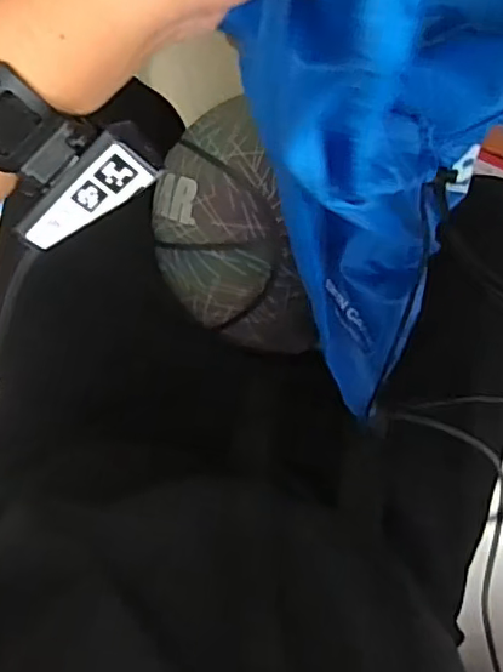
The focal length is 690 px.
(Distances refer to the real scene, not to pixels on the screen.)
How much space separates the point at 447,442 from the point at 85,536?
0.293m

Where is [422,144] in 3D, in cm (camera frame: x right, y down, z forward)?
(10.6, -11.9, 41.7)

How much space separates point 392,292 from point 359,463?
5.60 inches

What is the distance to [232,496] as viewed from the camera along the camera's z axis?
1.419 feet

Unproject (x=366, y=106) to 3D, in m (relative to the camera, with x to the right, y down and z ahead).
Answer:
(0.048, -0.096, 0.278)

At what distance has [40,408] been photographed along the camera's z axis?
0.539m

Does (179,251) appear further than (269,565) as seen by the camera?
Yes

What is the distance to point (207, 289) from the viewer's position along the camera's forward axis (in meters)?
0.548

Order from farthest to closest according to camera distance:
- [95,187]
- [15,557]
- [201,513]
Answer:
[201,513], [15,557], [95,187]

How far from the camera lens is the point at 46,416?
535 mm

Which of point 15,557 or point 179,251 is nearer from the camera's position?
point 15,557

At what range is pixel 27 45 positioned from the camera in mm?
260

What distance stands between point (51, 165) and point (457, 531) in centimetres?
42.9

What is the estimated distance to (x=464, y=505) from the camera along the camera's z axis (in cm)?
56.5

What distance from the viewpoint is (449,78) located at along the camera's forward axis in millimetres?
399

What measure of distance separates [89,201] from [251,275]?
23.2cm

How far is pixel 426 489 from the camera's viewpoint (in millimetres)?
558

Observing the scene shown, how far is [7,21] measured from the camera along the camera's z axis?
255 mm

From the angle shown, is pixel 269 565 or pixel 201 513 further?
pixel 201 513

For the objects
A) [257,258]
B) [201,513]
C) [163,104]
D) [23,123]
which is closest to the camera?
[23,123]

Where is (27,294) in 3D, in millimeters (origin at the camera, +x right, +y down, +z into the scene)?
(-182, -36, 564)

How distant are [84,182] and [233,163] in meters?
0.233

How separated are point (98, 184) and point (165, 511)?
0.678 ft
